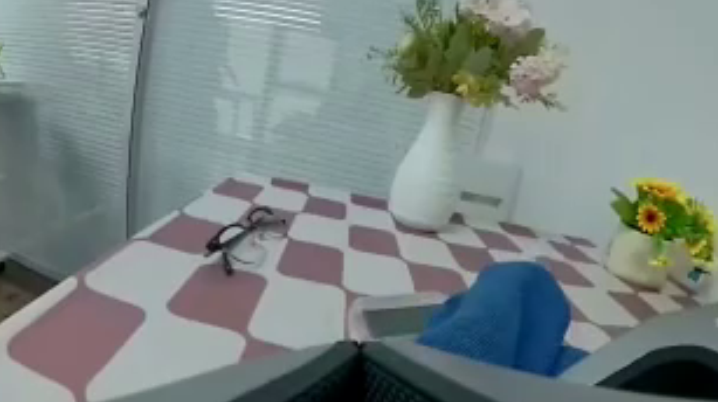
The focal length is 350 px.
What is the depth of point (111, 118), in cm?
101.4
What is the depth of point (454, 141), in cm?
49.6
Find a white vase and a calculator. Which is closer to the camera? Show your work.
White vase: at (429, 167), depth: about 49.2 cm
Calculator: at (403, 321), depth: about 23.7 cm
Depths: 23.7 < 49.2
Closer: calculator
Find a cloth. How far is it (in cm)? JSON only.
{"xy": [504, 316], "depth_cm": 14.5}
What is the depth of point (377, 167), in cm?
100.7
